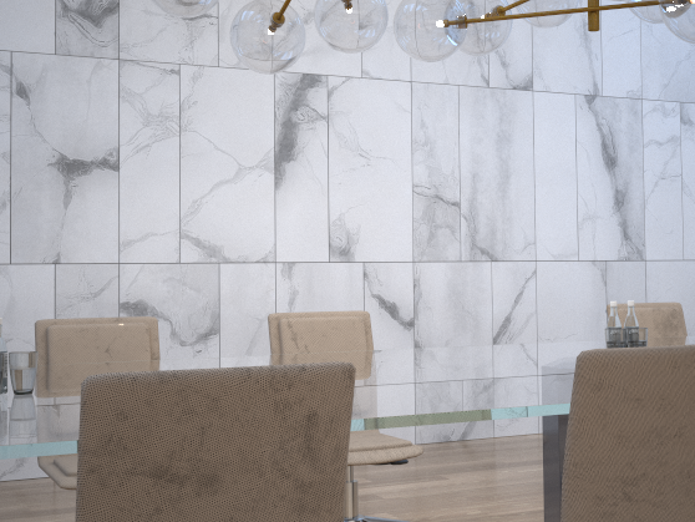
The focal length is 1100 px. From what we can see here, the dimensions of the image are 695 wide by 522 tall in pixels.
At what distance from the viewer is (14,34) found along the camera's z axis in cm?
659

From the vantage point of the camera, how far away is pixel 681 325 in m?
5.80

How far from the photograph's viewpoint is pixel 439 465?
265 inches

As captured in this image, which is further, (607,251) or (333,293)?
(607,251)

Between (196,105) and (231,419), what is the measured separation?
5255 mm

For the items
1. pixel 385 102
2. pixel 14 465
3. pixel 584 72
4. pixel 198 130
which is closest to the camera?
pixel 14 465

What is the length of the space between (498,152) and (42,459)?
14.4 feet

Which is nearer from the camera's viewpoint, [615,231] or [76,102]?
[76,102]

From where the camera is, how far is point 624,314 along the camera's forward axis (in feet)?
18.6

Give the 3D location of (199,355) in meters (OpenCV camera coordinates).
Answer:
(-0.92, 0.59, 7.00)

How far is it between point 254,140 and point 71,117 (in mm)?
1149

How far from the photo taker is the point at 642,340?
13.0 feet

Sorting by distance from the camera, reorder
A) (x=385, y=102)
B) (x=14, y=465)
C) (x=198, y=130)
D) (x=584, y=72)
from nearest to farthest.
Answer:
1. (x=14, y=465)
2. (x=198, y=130)
3. (x=385, y=102)
4. (x=584, y=72)

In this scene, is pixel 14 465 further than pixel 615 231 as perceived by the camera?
No

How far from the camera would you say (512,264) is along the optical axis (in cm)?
791

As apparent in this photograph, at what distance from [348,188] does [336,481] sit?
17.7 ft

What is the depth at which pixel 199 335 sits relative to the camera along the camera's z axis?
6999 mm

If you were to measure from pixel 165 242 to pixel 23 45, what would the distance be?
4.70ft

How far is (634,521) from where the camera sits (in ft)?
7.78

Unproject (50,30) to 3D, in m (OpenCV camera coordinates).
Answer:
(-1.77, -1.38, 6.67)

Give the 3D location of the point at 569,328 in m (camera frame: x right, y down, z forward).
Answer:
(1.64, 0.50, 8.10)

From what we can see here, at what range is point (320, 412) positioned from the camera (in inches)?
80.5

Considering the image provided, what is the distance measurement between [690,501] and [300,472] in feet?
3.08
